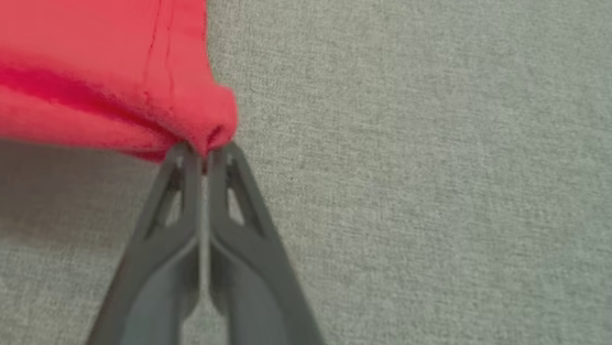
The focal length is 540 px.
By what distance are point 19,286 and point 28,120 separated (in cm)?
5.0

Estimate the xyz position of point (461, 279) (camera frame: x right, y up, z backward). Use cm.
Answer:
(4.4, -3.1, -17.8)

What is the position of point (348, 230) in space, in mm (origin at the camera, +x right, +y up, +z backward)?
(12, -17, -176)

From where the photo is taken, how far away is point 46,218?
15.1 cm

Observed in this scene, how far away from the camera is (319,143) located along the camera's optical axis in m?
0.191

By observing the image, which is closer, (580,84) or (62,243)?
(62,243)

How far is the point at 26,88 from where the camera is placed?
0.414ft

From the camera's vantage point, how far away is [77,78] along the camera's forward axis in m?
0.126

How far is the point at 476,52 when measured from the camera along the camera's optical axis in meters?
0.238

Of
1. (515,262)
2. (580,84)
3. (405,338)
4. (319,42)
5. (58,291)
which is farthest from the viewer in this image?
(580,84)

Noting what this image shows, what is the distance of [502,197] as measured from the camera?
199 mm

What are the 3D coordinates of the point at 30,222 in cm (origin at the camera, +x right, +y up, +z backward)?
(-7.9, -1.5, -14.9)

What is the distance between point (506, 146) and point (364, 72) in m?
0.055

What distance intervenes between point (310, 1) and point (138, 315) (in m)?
0.189

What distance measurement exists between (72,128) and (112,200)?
0.143ft

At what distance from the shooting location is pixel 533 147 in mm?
216

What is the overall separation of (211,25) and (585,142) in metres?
0.144

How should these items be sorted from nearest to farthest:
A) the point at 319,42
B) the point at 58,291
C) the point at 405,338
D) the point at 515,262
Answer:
the point at 58,291 → the point at 405,338 → the point at 515,262 → the point at 319,42

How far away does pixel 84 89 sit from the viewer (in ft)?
0.413

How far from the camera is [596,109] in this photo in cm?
23.8

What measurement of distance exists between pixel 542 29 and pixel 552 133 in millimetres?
62

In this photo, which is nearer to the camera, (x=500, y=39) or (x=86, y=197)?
(x=86, y=197)
